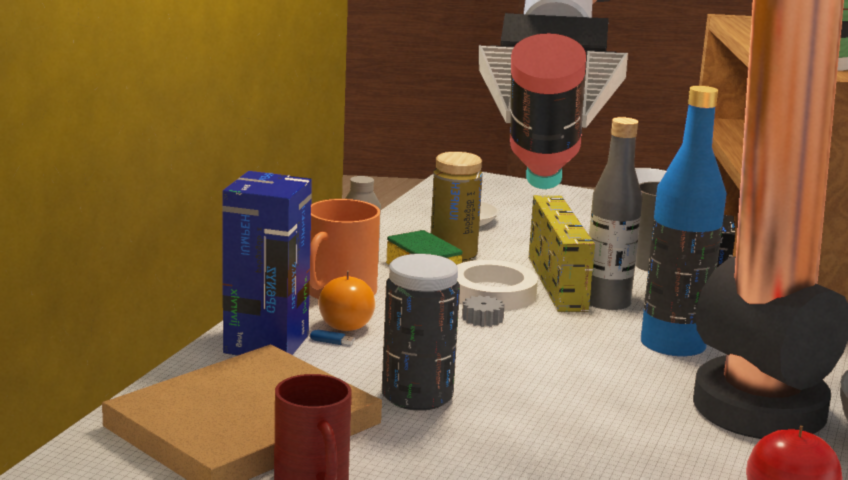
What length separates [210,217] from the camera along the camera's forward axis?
1.858 metres

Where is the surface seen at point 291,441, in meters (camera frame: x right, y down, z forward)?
(-0.116, 0.177, 1.164)

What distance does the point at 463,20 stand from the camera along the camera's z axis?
189.36 inches

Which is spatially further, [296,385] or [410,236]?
[410,236]

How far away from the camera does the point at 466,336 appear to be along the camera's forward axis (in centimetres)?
153.0

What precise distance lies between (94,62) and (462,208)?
1.630 ft

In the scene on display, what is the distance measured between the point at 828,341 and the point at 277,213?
57.4cm

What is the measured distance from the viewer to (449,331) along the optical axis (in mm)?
1328

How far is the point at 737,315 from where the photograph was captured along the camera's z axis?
1.323 meters

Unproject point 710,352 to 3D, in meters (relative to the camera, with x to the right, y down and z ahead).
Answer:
(0.328, 0.129, 1.520)

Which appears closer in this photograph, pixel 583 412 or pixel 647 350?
pixel 583 412

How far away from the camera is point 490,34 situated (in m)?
4.826

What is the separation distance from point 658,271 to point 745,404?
0.219 meters

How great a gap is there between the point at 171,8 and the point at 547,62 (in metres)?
0.772

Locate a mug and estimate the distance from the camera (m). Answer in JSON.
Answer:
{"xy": [343, 242], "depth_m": 1.580}

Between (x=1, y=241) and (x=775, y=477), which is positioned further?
(x=1, y=241)

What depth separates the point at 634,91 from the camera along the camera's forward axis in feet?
16.047

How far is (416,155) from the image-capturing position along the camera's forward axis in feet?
16.351
